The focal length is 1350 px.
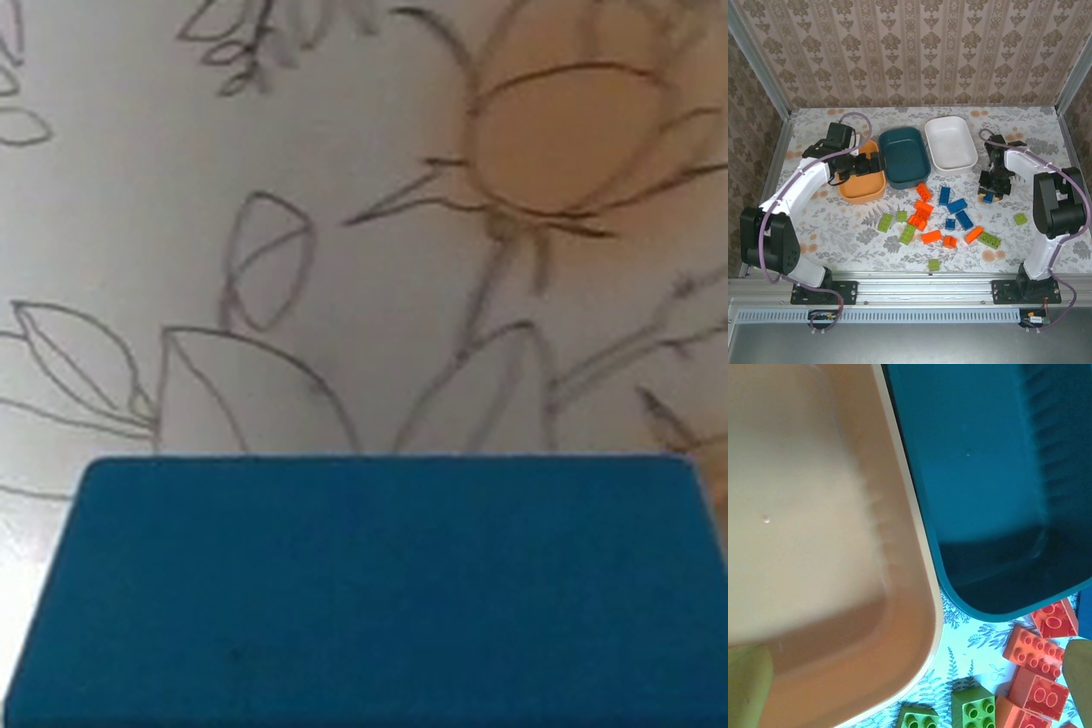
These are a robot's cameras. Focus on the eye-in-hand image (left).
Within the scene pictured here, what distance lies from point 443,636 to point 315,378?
39mm

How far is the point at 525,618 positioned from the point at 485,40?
0.132 feet

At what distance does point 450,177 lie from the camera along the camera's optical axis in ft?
0.295

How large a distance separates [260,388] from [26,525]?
23mm

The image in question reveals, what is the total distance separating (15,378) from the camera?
0.327 ft

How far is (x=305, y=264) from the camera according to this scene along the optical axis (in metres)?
0.094

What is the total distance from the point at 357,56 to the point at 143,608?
4.0 cm

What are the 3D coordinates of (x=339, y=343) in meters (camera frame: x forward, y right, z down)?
(0.096, -0.002, -0.001)

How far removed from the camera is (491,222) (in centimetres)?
9.1

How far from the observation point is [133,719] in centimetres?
5.8

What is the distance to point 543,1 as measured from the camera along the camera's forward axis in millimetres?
84

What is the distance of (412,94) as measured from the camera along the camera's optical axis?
8.8 cm

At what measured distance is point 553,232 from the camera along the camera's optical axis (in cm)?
9.1

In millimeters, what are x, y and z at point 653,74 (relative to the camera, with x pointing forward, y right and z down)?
(86, 18, -18)

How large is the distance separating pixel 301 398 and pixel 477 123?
2.4 centimetres

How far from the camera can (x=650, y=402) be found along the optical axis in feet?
0.316

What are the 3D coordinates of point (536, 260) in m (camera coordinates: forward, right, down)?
(0.092, 0.012, -0.007)
